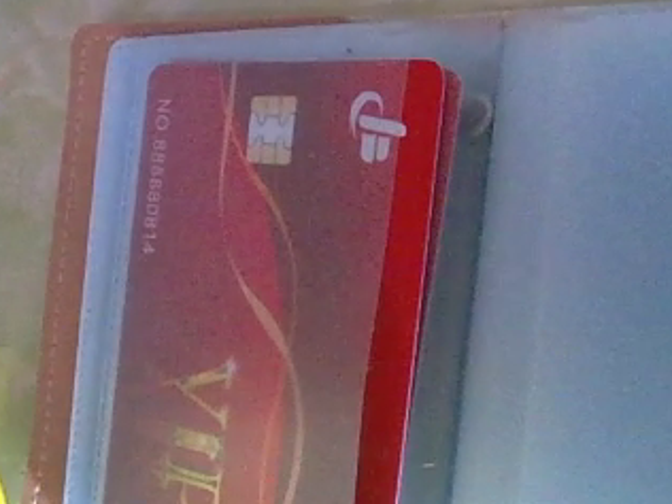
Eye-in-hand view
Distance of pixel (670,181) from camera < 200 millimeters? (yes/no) Yes
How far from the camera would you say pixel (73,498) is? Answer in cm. Approx. 14.9 centimeters
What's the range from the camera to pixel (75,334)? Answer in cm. Approx. 15.3 centimeters
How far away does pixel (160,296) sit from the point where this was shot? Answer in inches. Approx. 5.5 inches
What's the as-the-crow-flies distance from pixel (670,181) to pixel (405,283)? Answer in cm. Approx. 3.7 centimeters
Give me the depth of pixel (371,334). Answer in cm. Approx. 12.2 centimeters
